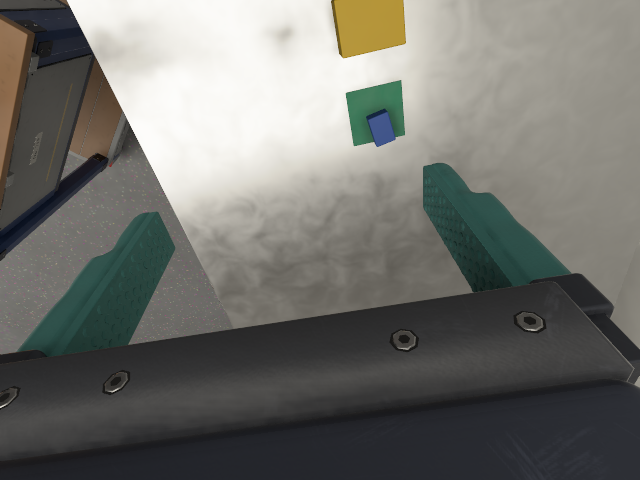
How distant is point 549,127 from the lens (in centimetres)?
62.1

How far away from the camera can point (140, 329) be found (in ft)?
6.909

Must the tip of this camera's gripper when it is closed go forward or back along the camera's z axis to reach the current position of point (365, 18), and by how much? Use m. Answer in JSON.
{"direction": "forward", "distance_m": 0.319}

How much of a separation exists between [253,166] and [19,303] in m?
2.072

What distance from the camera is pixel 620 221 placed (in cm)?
74.4

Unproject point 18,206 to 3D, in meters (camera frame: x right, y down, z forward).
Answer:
(-0.753, -0.084, 0.883)

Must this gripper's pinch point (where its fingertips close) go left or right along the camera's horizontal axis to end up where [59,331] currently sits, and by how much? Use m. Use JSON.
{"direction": "left", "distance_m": 0.058}

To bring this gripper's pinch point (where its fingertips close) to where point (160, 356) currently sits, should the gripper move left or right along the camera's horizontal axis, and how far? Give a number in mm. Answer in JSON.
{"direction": "left", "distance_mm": 18}

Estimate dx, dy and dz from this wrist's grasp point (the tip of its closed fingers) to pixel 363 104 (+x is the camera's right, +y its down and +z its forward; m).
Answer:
(0.082, -0.207, 0.423)

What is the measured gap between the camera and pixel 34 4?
0.720 metres

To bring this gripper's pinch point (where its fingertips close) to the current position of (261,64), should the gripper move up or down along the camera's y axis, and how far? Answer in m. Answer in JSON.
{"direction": "up", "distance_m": 0.255}

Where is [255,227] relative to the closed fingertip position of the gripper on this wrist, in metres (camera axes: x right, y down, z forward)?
(-0.116, -0.011, 0.550)

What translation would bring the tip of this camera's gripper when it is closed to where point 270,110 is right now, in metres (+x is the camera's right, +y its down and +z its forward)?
(-0.069, -0.199, 0.427)

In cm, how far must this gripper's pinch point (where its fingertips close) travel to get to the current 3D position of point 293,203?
53.0

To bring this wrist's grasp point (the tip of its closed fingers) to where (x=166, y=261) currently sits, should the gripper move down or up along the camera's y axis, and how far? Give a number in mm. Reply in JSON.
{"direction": "down", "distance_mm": 22}

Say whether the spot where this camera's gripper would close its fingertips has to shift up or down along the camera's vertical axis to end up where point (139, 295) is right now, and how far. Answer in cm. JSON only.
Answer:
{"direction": "down", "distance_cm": 3.3}

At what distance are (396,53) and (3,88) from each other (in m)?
0.650

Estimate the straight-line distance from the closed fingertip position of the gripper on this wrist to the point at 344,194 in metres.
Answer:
0.529

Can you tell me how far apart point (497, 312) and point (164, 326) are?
231.0 centimetres

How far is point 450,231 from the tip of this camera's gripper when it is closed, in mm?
65
